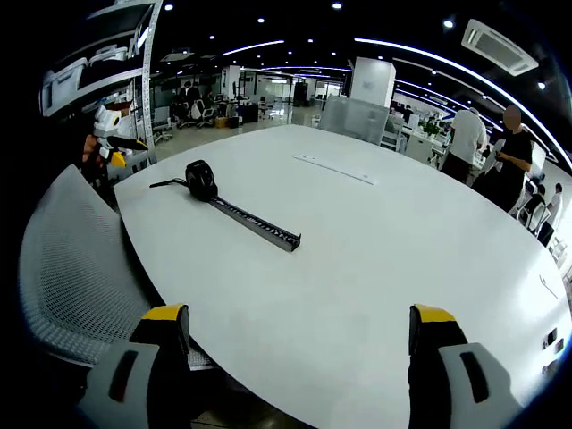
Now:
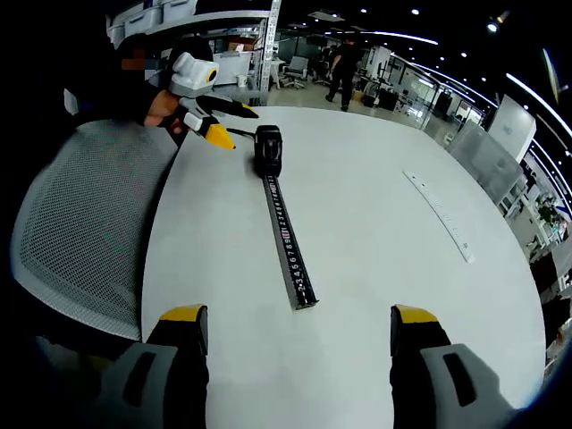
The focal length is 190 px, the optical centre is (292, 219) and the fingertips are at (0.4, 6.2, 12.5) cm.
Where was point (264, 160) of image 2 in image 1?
[204, 187]
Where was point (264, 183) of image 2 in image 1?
[212, 204]
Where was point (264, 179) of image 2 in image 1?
[210, 201]
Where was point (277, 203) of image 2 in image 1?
[231, 208]
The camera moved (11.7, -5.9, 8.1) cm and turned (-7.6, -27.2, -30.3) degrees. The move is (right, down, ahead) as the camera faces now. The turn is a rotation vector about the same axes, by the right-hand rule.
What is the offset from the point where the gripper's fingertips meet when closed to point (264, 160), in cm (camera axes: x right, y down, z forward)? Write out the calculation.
Match in image 1: (204, 187)
Lens distortion: too large to triangulate
Estimated depth ≈ 32.6 cm
Right of the camera ≈ -5.0 cm
Down from the camera ≈ -10.6 cm
From the fingertips = (right, down, depth) - fingertips = (-5.0, -10.6, 32.6) - (0.4, 6.2, 12.5) = (-5.4, -16.8, 20.1) cm
If I closed now, would that point be between the fingertips? no
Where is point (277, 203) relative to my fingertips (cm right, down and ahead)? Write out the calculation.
Match in image 1: (231, 208)
Lens distortion: small
With the camera's turn undone = (231, 208) rotated by (7.6, 27.2, 30.3) degrees = (340, 178)
Shift in x = 340 - 277 = 63 px
Pixels from centre = 340 - 292 = 48 px
Depth = (focal length * move right - pixels from centre * move ahead) / shift = (190 * 11.7 - 48 * 8.1) / 63 = (2223 - 388.8) / 63 = 1834.2 / 63 = 29.1 cm
Right of the camera = (x - centre x) * depth / focal length = (277 - 292) * 29.1 / 190 = -2.3 cm
Down from the camera = (y - centre y) * depth / focal length = (203 - 219) * 29.1 / 190 = -2.5 cm
From the fingertips = (right, down, depth) - fingertips = (-2.3, -2.5, 29.1) - (0.4, 6.2, 12.5) = (-2.7, -8.7, 16.6) cm
If I closed now, would that point be between the fingertips? no
